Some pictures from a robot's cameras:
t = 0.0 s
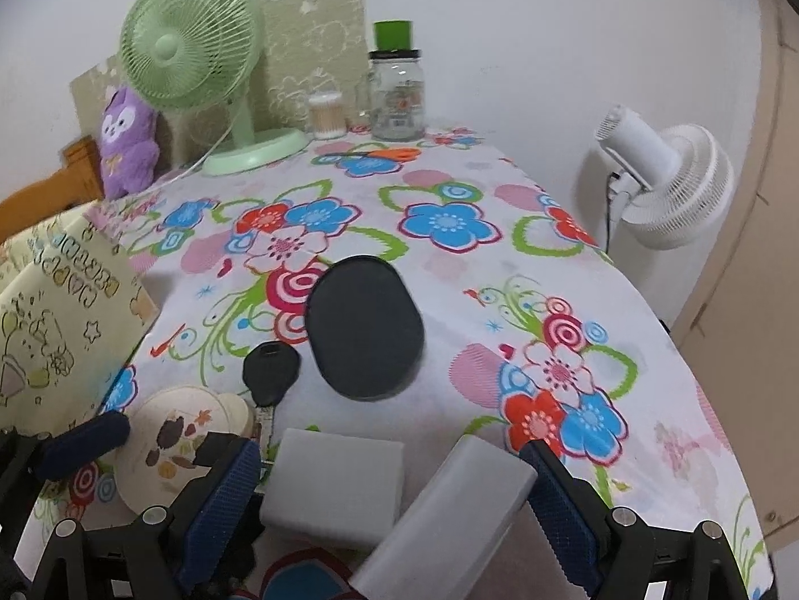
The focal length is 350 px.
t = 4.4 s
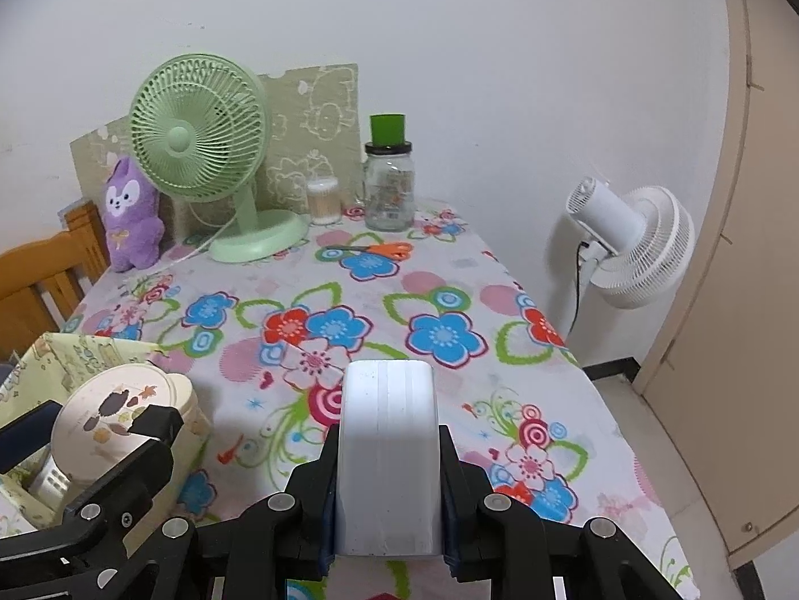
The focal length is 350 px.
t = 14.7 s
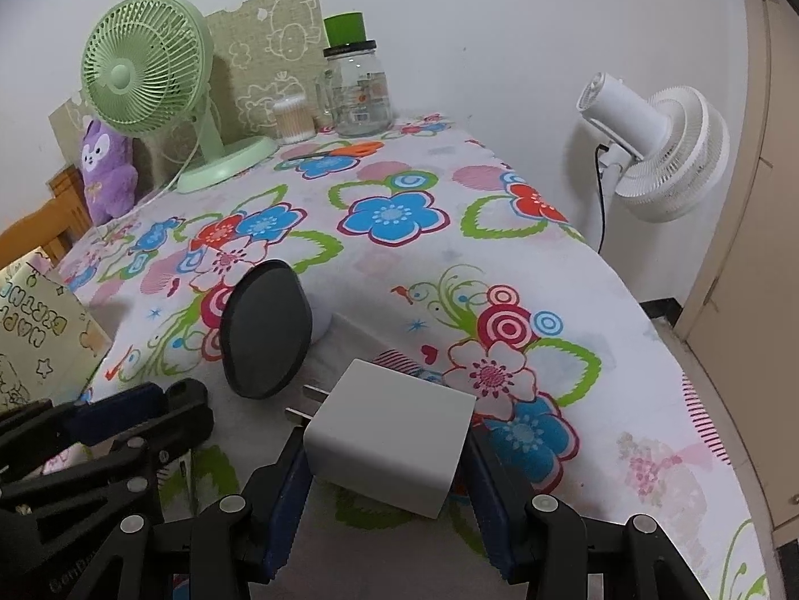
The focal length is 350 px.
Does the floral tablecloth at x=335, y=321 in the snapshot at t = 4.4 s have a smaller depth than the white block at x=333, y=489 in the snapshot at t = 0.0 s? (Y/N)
N

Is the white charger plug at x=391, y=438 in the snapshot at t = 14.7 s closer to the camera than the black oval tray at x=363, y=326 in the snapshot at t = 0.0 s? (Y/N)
Y

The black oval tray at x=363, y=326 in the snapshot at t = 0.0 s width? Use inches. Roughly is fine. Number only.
2

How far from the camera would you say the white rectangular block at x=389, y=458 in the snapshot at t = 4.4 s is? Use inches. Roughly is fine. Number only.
3

